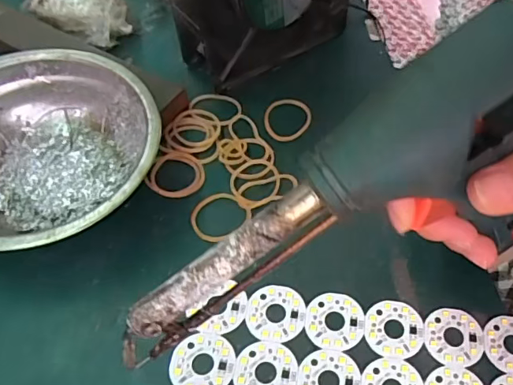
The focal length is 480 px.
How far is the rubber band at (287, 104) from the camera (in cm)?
32.1
